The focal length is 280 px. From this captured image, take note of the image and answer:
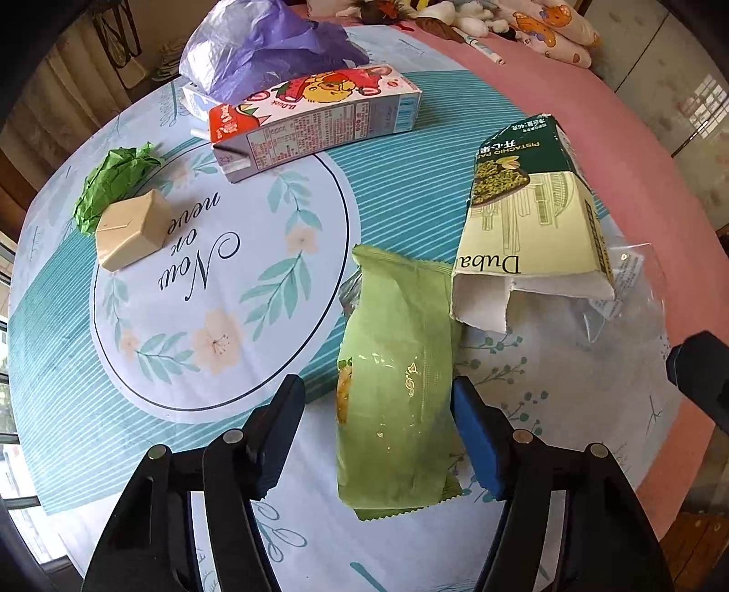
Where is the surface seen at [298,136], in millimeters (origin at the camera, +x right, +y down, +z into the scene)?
(-48, -108, 141)

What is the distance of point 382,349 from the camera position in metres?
0.11

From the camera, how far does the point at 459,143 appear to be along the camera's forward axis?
0.18m

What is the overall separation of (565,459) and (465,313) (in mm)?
70

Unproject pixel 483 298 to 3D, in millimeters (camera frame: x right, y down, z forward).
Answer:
(41, -6, 103)

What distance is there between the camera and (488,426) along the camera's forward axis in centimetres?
7.9

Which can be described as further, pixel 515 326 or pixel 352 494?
pixel 515 326

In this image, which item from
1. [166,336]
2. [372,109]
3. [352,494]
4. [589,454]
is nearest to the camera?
[589,454]

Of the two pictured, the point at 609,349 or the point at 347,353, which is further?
the point at 609,349

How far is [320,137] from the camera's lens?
15.0cm

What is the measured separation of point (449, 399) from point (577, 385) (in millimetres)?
102

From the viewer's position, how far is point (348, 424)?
0.337 ft

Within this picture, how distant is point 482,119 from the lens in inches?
7.77

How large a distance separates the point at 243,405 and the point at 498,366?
0.13 metres

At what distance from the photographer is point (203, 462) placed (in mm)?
63

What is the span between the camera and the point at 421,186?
164mm

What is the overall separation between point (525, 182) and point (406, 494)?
0.441 ft

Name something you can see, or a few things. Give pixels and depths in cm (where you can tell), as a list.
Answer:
- torn pistachio box (533, 219): 8.3 cm
- purple plastic bag (264, 46)
- strawberry drink carton (315, 114): 13.1 cm
- small beige box (132, 230)
- green snack wrapper (397, 387): 10.5 cm
